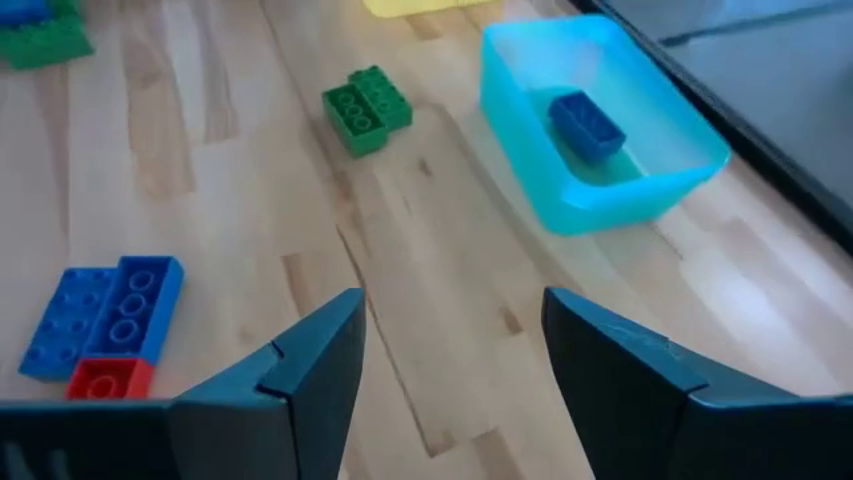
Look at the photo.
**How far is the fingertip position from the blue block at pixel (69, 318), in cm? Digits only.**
25.2

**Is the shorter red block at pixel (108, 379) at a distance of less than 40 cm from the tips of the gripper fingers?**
Yes

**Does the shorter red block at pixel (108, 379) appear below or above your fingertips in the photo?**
Below

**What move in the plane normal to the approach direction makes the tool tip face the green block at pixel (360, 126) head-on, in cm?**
left by 6.3; up by 1.6

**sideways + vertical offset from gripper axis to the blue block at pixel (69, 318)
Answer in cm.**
left by 21.2; down by 7.3

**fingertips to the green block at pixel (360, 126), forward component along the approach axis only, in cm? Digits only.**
26.7

